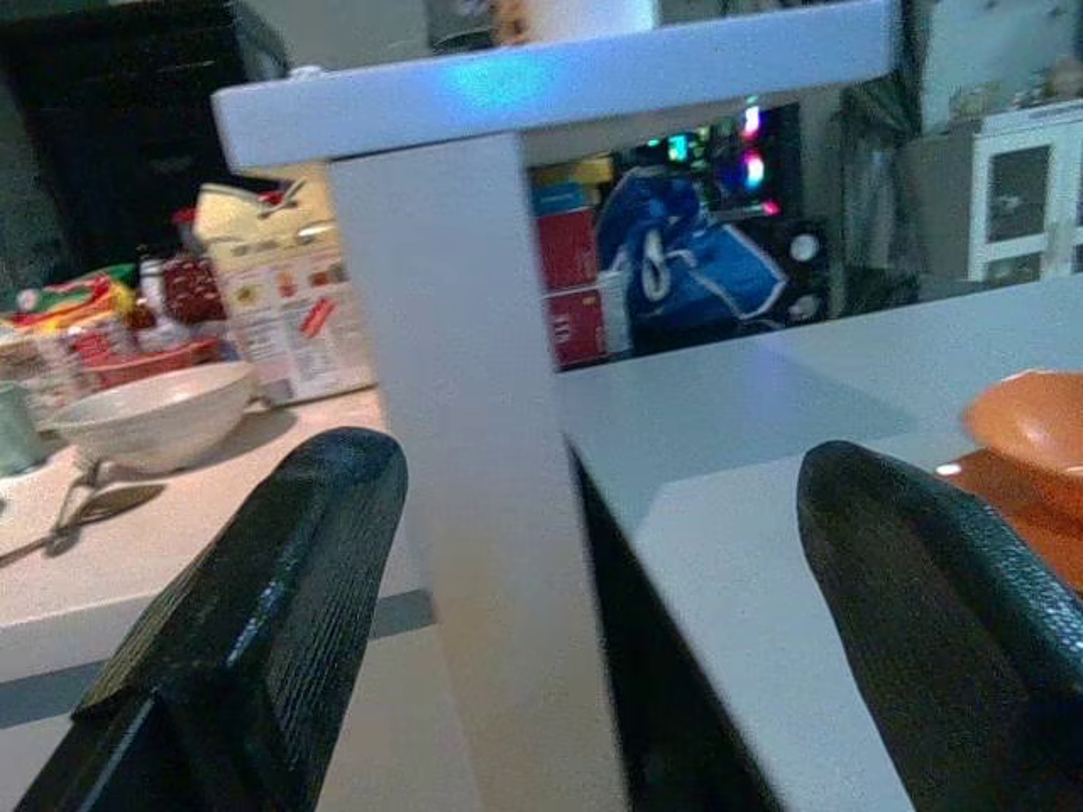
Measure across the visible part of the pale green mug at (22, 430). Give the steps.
Physical size ≈ 8.0 cm
Edges: (22, 388), (22, 471)
Size in pixels = 471 - 388 = 83 px
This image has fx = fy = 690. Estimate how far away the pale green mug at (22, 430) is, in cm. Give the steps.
Depth = focal length × physical size / size in pixels = 690 × 8.0 / 83 = 66.5 cm
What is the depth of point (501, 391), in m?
0.348
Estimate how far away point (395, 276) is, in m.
0.323
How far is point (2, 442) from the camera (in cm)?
61.0
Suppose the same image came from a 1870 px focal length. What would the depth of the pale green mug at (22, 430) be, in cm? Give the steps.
Depth = focal length × physical size / size in pixels = 1870 × 8.0 / 83 = 180.2 cm
